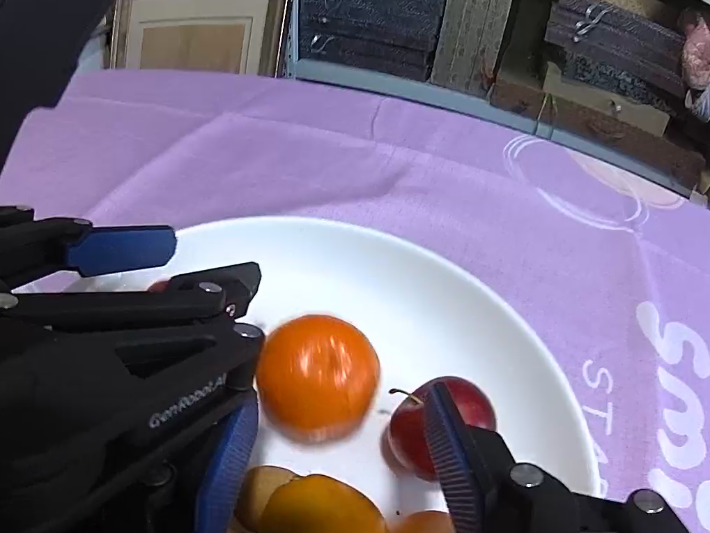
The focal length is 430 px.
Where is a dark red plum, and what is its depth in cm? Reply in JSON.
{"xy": [410, 439], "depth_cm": 14.1}
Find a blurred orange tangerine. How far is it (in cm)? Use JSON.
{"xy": [317, 378], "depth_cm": 15.3}
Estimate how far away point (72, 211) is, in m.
0.278
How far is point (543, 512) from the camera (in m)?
0.058
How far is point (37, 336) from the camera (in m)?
0.062
